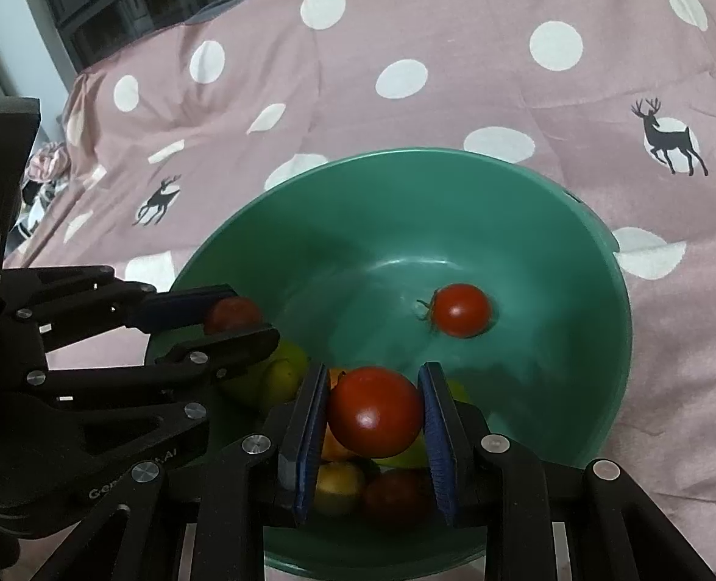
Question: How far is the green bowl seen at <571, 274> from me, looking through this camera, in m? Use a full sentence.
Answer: The z-distance from the camera to the green bowl seen at <571, 274> is 0.149 m.

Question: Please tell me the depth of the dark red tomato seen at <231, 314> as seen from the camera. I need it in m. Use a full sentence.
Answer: In this image, the depth of the dark red tomato seen at <231, 314> is roughly 0.166 m.

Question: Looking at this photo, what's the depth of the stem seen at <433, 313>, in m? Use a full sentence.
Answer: The estimated depth of the stem seen at <433, 313> from the camera is 0.201 m.

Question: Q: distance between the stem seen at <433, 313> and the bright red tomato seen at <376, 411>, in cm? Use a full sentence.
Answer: A straight line from the stem seen at <433, 313> to the bright red tomato seen at <376, 411> would be 10.9 cm long.

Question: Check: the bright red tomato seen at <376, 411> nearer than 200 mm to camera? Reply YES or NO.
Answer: YES.

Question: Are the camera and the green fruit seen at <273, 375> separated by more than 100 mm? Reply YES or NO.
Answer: YES.

